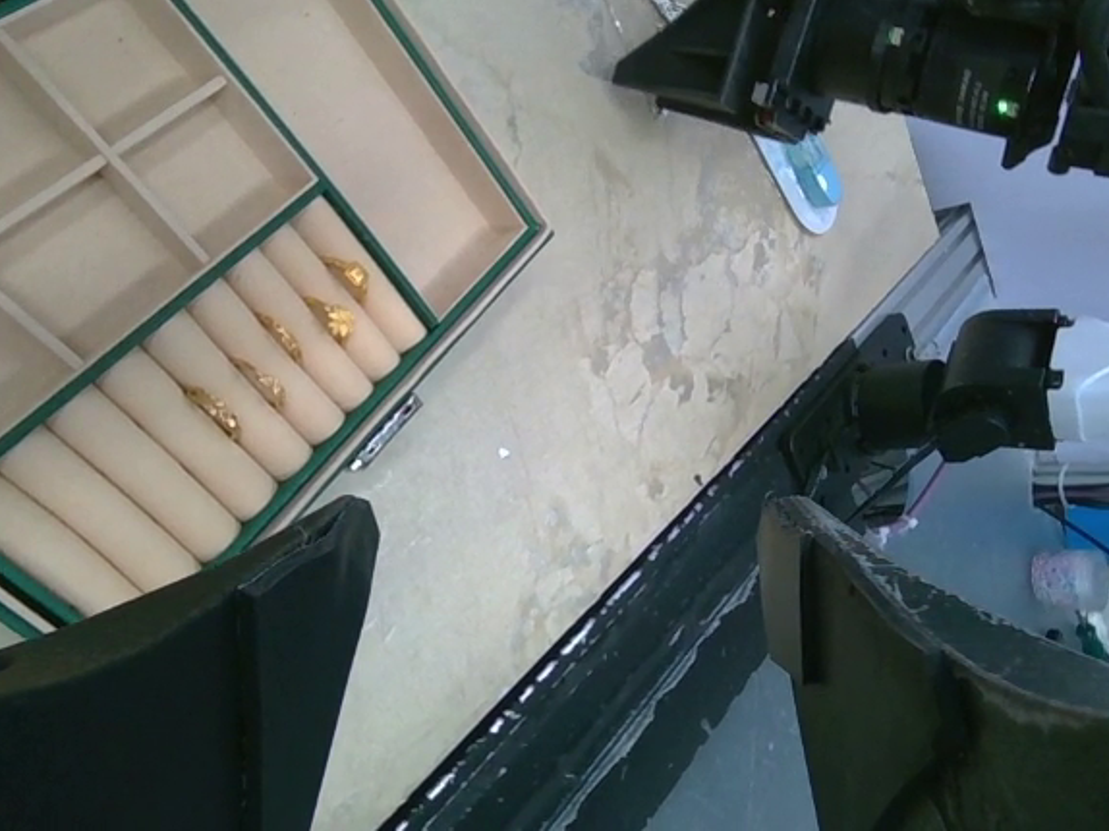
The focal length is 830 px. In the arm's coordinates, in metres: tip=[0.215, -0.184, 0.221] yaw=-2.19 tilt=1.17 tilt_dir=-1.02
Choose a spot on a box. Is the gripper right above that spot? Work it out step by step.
Box: at (167, 223)
Where the gripper would land: (194, 519)
Gap right in the picture: about -0.034 m
Gap up in the picture: about 0.087 m
Picture right, in the arm's axes = (cos(yaw), sin(yaw)) = (cos(-2.19), sin(-2.19)) = (-0.580, -0.814)
Picture up, in the arm's axes = (-sin(yaw), cos(yaw)) = (0.814, -0.580)
Move = gap right * picture right + gap up * picture up = -0.034 * (-0.580, -0.814) + 0.087 * (0.814, -0.580) = (0.091, -0.023) m
Target = tip + move = (0.215, -0.184) + (0.091, -0.023) = (0.306, -0.207) m
Length of the move = sqrt(0.091^2 + (-0.023)^2) = 0.094 m
Lined up (within 0.02 m)? 0.094 >= 0.02, so no
